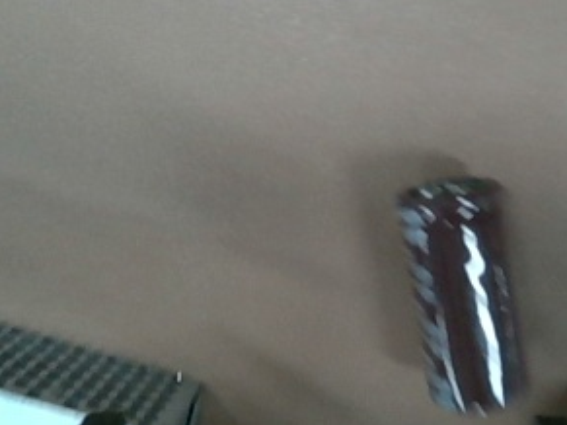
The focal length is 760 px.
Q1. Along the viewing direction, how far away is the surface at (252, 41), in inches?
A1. About 8.8 inches

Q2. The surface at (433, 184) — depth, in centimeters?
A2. About 21.9 centimeters

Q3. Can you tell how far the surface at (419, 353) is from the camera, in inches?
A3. About 9.3 inches

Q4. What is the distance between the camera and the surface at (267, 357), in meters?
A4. About 0.243 meters

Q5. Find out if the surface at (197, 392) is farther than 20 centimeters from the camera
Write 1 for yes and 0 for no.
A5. 1

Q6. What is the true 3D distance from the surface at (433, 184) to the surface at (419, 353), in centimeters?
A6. About 5.5 centimeters

